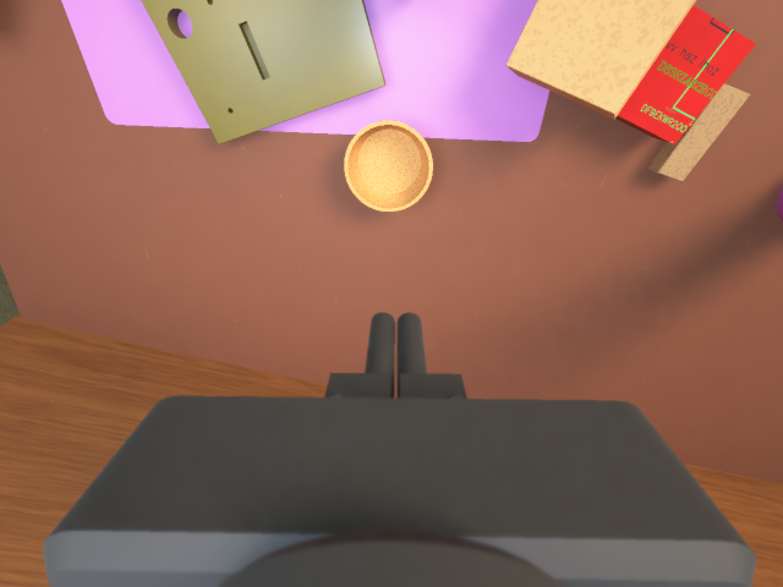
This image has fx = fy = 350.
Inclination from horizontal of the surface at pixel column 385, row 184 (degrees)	0
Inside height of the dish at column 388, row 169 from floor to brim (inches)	0.9
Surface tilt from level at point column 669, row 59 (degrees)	0
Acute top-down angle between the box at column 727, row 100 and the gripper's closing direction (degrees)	73
